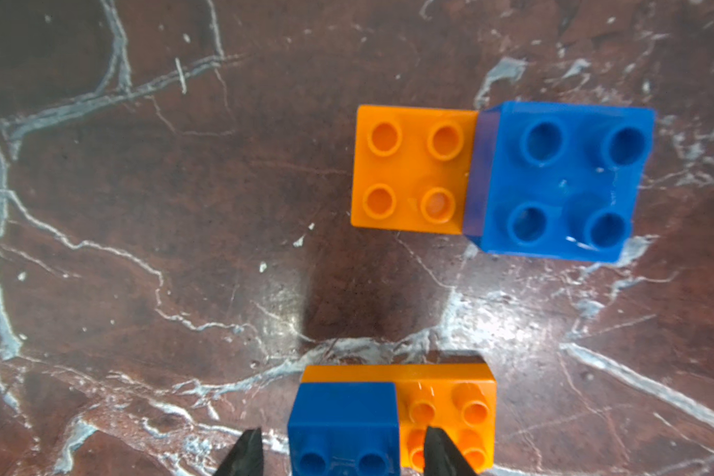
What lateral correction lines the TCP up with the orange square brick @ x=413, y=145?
About 2 cm to the right.
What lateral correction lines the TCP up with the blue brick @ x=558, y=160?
About 5 cm to the right.
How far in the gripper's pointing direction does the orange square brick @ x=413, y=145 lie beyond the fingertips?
About 3 cm.
